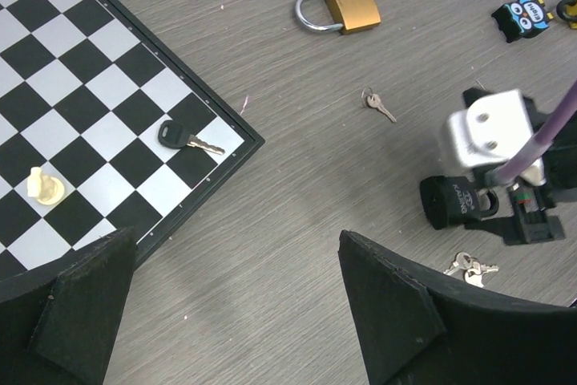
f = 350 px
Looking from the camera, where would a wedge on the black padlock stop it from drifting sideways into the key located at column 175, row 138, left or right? left
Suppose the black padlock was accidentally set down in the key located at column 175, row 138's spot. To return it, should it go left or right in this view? right
